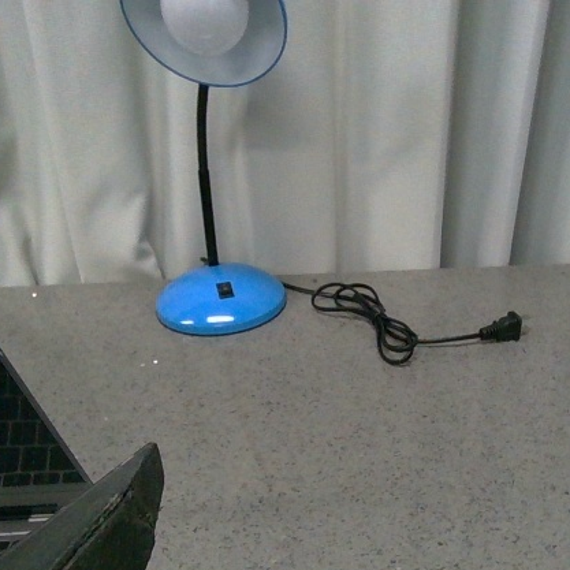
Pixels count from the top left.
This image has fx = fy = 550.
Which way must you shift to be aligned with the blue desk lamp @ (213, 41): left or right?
left
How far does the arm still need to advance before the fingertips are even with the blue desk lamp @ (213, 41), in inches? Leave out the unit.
13.7
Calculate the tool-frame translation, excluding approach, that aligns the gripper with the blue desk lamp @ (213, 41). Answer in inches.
3.6 to the left, 2.3 up
